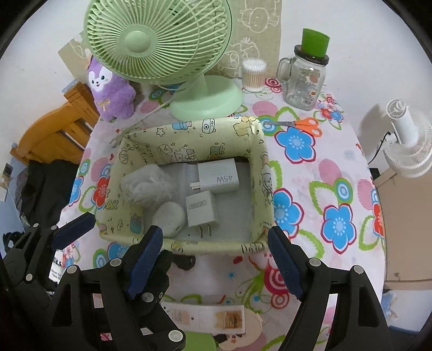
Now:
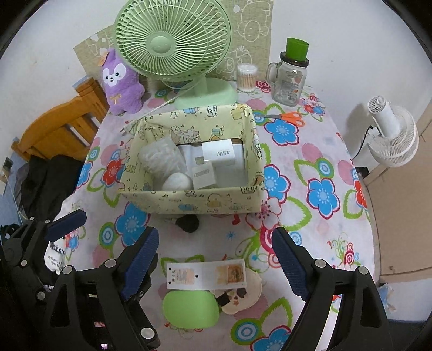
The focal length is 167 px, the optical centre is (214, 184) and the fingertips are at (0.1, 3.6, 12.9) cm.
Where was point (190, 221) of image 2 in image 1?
[186, 258]
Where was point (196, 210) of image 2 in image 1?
[191, 253]
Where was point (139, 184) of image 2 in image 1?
[124, 219]
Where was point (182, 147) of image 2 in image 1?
[175, 168]
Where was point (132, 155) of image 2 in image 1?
[114, 187]
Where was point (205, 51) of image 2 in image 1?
[195, 51]
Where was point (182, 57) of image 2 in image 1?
[167, 56]
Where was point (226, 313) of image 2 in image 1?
[223, 348]
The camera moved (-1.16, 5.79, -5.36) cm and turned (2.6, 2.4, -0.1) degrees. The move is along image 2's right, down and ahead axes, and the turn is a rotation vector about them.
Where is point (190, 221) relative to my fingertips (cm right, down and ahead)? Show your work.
Match in image 1: (186, 258)
Lens distortion: too large to triangulate
Estimated depth ≈ 27.5 cm
Right of the camera ≈ -4.1 cm
Down from the camera ≈ 6.2 cm
From the fingertips = (right, down, depth) - fingertips = (-4.1, 6.2, 27.5) - (0.1, 3.6, 12.9) = (-4.2, 2.6, 14.6) cm
Between the fingers? no
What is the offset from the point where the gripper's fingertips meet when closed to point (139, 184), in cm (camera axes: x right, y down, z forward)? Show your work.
Match in image 1: (124, 219)
Lens distortion: too large to triangulate
Estimated depth ≈ 24.9 cm
Right of the camera ≈ -12.2 cm
Down from the camera ≈ -0.1 cm
From the fingertips = (right, down, depth) - fingertips = (-12.2, -0.1, 24.9) - (0.1, 3.6, 12.9) = (-12.3, -3.7, 12.0) cm
Between the fingers? no
